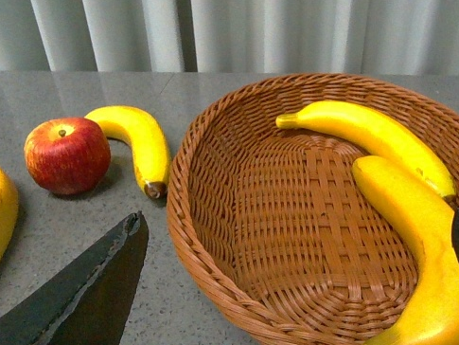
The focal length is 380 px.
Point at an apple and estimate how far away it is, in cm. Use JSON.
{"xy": [66, 150], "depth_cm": 32.7}
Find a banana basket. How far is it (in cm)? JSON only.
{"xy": [277, 235], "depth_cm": 29.4}
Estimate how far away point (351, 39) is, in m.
0.626
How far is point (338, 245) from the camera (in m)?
0.285
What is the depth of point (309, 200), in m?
0.330
